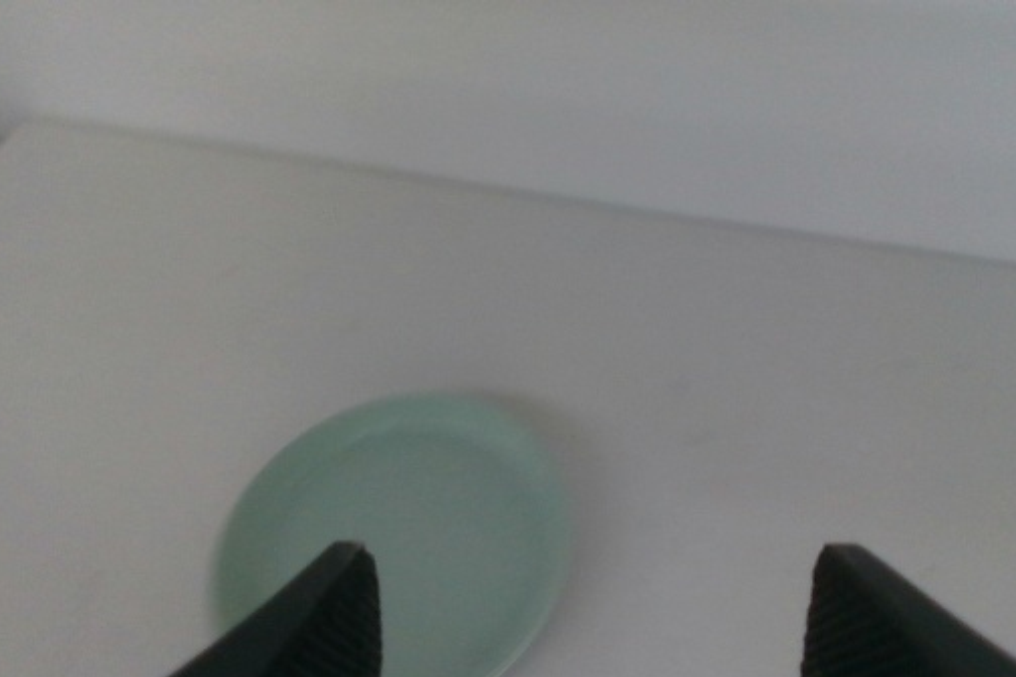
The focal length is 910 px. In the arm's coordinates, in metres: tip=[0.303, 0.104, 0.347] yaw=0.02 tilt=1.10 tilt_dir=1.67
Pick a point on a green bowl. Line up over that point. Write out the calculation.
Green bowl: at (398, 545)
Going straight down, the gripper lands: below the picture
Gap right in the picture ≈ -0.138 m
Gap up in the picture ≈ 0.212 m
Picture right, in the arm's axes = (cos(yaw), sin(yaw)) = (cos(0.02), sin(0.02)) = (1.000, 0.020)
Picture up, in the arm's axes = (-sin(yaw), cos(yaw)) = (-0.020, 1.000)
Move = gap right · picture right + gap up · picture up = -0.138 · (1.000, 0.020) + 0.212 · (-0.020, 1.000) = (-0.142, 0.209) m
New position = tip + move = (0.303, 0.104) + (-0.142, 0.209) = (0.161, 0.313) m
Length of the move = √((-0.142)² + 0.209²) = 0.253 m
Lined up to begin with (within 0.02 m)? 0.253 ≥ 0.02, so no
